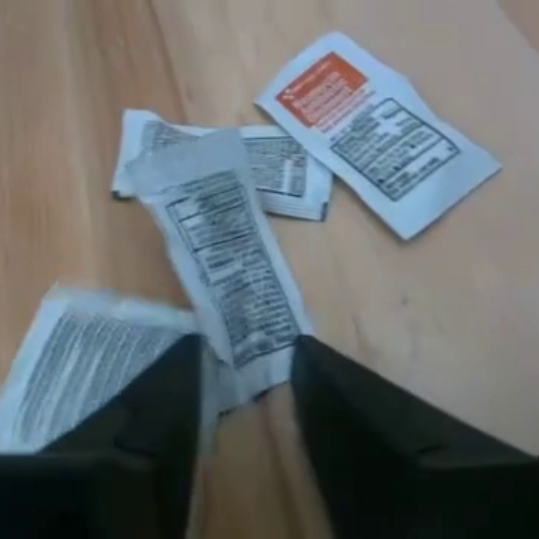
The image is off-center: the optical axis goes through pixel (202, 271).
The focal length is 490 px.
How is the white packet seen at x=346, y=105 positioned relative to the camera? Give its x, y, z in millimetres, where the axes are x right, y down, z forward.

(40, -46, 135)

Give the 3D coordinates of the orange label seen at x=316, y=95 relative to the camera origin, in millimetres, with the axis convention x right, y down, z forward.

(32, -50, 139)

